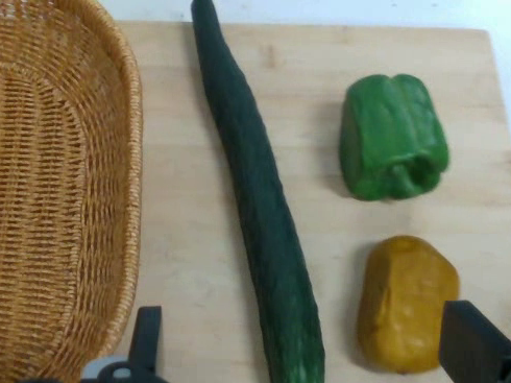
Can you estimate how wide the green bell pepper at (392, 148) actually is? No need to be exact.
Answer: Around 0.07 metres, I'd say.
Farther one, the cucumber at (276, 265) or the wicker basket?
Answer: Looks like the wicker basket.
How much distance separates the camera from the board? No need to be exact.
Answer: Depth: 0.52 metres.
